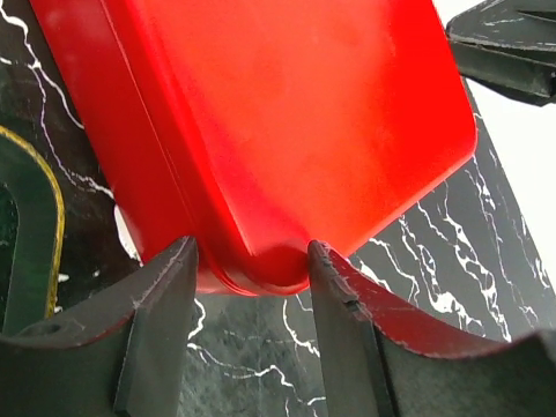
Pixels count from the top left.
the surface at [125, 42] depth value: 0.14 meters.
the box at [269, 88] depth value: 0.16 meters.
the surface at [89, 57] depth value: 0.15 meters.
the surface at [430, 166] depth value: 0.22 meters.
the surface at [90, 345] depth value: 0.06 meters.
